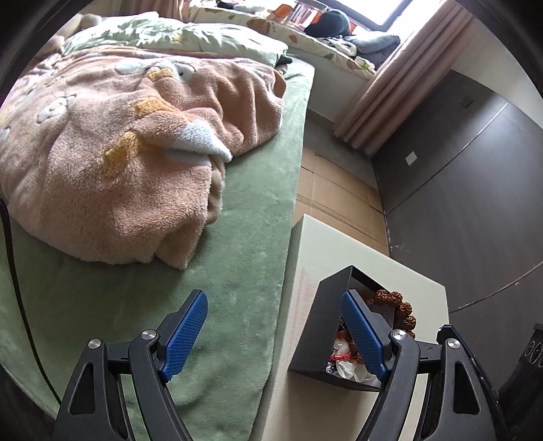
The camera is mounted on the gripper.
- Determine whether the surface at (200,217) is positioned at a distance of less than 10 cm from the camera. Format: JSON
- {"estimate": false}
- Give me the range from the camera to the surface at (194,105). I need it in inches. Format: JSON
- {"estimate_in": 8.9}
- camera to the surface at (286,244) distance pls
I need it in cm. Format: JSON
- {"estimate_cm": 26.4}
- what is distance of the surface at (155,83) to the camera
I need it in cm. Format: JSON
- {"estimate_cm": 20.1}
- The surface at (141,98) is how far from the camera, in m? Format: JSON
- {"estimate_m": 0.148}
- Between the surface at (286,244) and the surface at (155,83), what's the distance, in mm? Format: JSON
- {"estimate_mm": 297}
